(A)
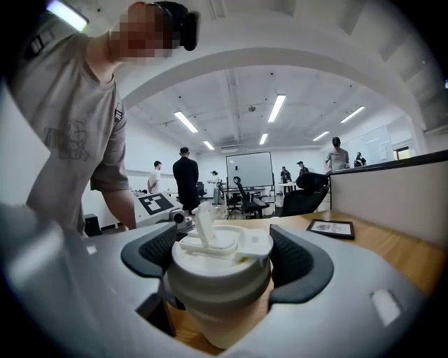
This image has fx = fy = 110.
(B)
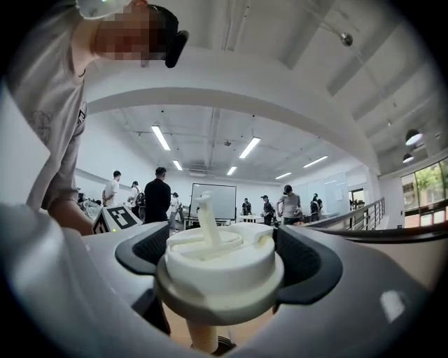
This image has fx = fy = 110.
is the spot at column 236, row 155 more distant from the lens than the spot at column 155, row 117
Yes
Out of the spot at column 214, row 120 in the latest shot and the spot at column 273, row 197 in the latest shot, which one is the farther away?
The spot at column 273, row 197 in the latest shot
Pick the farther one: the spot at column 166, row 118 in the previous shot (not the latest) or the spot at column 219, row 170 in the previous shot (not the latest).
The spot at column 219, row 170 in the previous shot (not the latest)
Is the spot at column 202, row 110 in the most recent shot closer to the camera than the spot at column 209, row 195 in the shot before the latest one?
Yes
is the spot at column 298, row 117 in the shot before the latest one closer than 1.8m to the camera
No
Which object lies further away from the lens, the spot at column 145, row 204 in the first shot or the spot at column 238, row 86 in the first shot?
The spot at column 238, row 86 in the first shot
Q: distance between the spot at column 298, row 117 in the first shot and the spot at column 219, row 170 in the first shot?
4.70m
